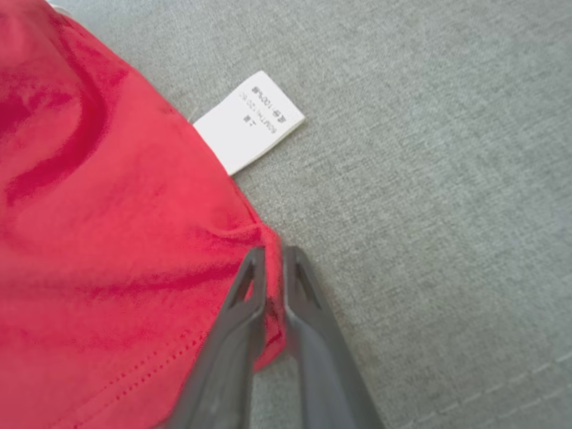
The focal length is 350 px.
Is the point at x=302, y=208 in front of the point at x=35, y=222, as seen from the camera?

Yes.

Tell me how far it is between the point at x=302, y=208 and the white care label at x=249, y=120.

1.6 inches.

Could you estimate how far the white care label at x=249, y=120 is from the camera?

4.9 inches.

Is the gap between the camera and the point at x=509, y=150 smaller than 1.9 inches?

No.

